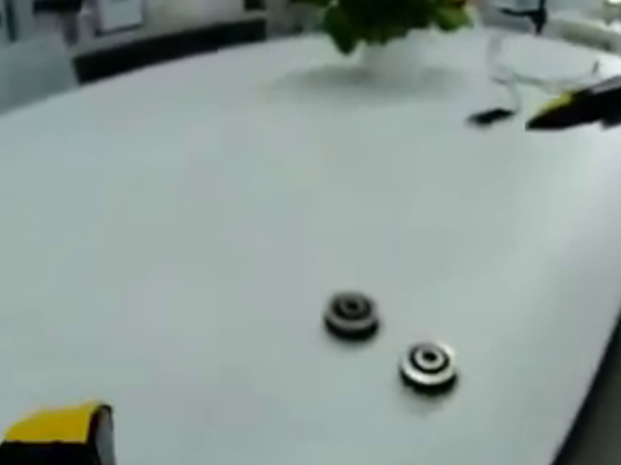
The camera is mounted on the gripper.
* **which farther pixel (84, 316) or pixel (421, 350):** Pixel (84, 316).
* **pixel (67, 150) z distance from camera:** 684 mm.
* **pixel (50, 5) vs pixel (214, 391) closest:** Pixel (214, 391).
* **farther from viewpoint pixel (543, 50) vs pixel (291, 201):** Pixel (543, 50).
* **point-to-point distance pixel (50, 5)–pixel (67, 150):** 2119 mm.
* **real distance pixel (214, 391) to pixel (421, 350):** 153 mm.
